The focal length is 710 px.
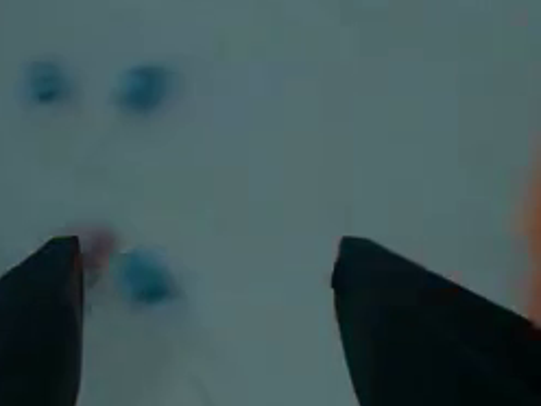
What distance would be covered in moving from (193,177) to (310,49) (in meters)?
0.095

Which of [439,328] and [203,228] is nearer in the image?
[439,328]

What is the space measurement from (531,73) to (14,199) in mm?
311

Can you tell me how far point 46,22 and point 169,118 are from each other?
0.461 ft

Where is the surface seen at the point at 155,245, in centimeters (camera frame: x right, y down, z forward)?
(-6.5, 2.4, 39.6)

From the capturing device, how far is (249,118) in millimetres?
390

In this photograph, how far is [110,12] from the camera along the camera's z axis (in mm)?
453

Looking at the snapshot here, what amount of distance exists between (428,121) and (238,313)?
5.20 inches

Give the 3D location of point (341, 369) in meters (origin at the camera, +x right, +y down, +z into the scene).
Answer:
(0.030, 0.075, 0.341)

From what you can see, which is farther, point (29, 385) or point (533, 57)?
point (533, 57)

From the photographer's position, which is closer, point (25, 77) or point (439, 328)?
point (439, 328)

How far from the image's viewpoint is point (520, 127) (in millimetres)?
333

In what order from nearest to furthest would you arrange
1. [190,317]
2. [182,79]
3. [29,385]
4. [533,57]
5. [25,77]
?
[29,385], [533,57], [190,317], [182,79], [25,77]

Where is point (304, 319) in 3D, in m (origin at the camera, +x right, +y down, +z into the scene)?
(0.014, 0.055, 0.353)

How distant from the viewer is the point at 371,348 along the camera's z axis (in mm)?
96

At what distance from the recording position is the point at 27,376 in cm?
7.0

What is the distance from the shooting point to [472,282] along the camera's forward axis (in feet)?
1.073

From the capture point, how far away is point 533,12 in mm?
342

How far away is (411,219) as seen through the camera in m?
0.344

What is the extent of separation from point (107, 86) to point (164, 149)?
0.066 meters

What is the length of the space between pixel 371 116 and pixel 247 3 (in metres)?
0.107

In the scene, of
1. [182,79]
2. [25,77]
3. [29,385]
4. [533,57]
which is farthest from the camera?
[25,77]

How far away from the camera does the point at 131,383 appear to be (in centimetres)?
38.3
